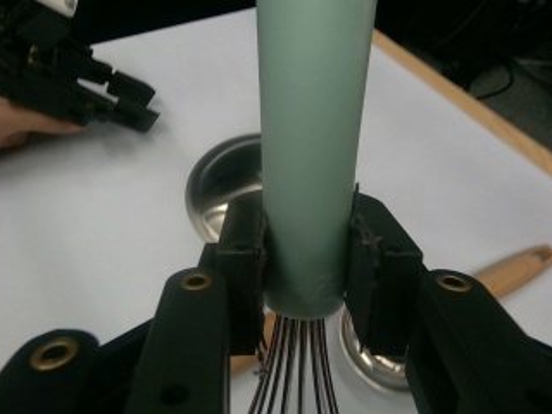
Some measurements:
(1) Quick one: depth of the spot at (49, 321)? I need it in millimeters. A rough figure will do. Number only.
Solution: 246
(2) How far back from the lens is the spot at (397, 292)? I need it in millimeters. A rough figure will do. Number only.
Solution: 76
(3) depth from camera for the spot at (433, 31)
I need it in millimeters. A rough figure will do. Number only.
Solution: 1507
(4) how much further back is the spot at (518, 90) compared to the spot at (278, 185)
I need it in millimeters. A rough figure will do. Number only.
Solution: 1500
(5) Give me the depth of the spot at (59, 142). I need it in millimeters. A rough figure will do. Number only.
Solution: 342
